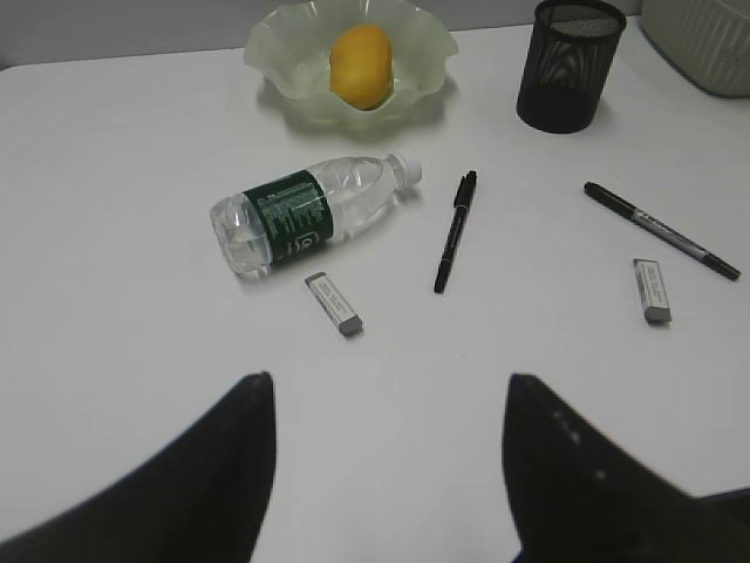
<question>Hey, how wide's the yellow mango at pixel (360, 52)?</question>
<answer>Looks like 5.9 cm.</answer>
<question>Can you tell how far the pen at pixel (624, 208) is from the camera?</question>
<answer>49.5 cm from the camera.</answer>
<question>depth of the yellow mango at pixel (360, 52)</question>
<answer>Approximately 56.0 cm.</answer>
